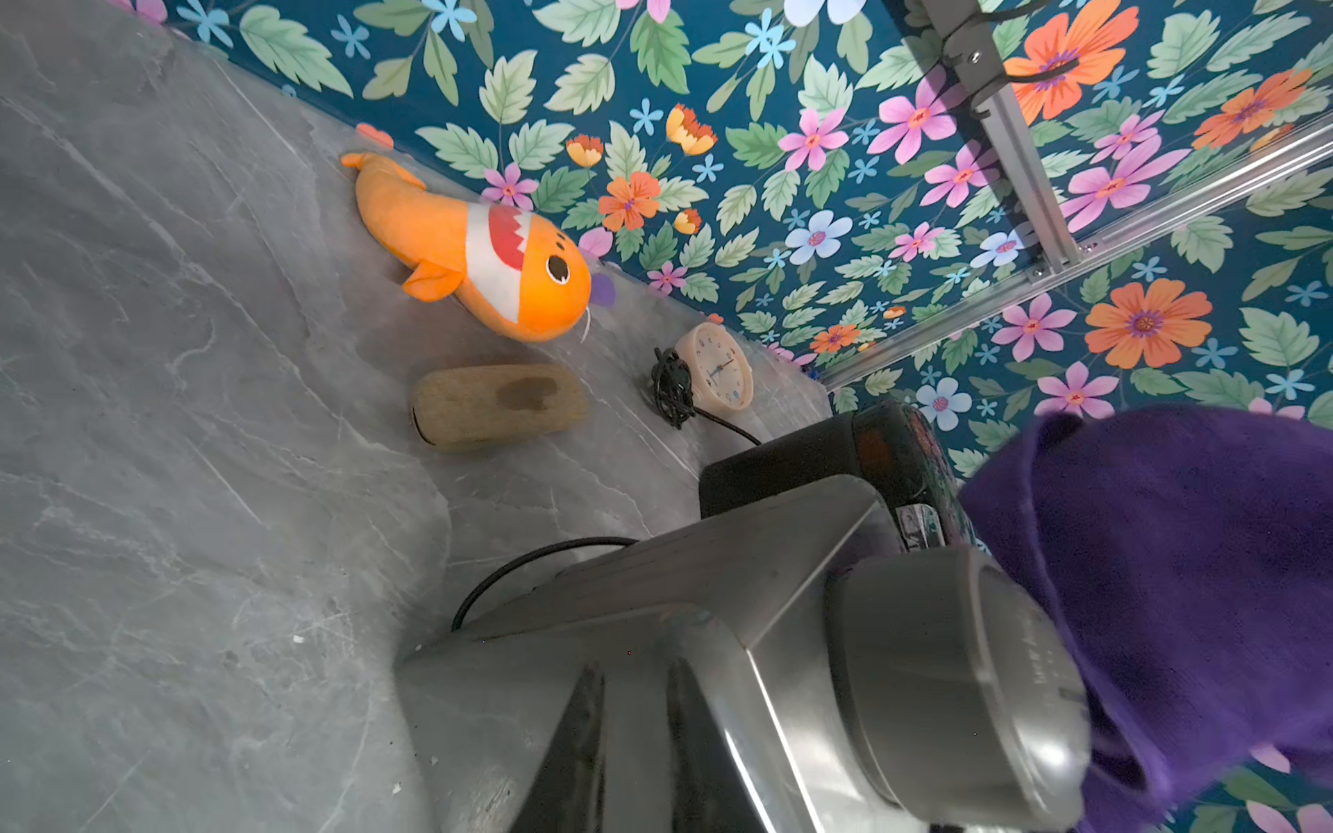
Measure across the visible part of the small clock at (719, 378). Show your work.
Physical size ~ 12.0 cm
Opposite edges: (701, 324), (731, 410)
Size in pixels = sqrt((731 - 701)**2 + (410 - 324)**2) = 91 px
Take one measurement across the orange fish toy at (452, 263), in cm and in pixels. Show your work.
Physical size ~ 8.0 cm
Opposite edges: (439, 299), (476, 202)
Size in pixels = sqrt((476 - 439)**2 + (299 - 202)**2) = 104 px
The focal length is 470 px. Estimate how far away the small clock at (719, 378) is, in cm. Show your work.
Distance from the camera = focal length * physical size / size in pixels = 470 * 12.0 / 91 = 62.0 cm
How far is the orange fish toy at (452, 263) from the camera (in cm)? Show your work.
Distance from the camera = focal length * physical size / size in pixels = 470 * 8.0 / 104 = 36.2 cm
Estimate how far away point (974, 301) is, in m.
0.791
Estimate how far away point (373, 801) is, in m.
0.274
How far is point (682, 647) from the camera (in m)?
0.128
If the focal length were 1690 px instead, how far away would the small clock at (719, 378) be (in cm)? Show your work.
Distance from the camera = focal length * physical size / size in pixels = 1690 * 12.0 / 91 = 222.9 cm
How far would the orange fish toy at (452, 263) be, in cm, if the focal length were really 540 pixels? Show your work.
Distance from the camera = focal length * physical size / size in pixels = 540 * 8.0 / 104 = 41.5 cm
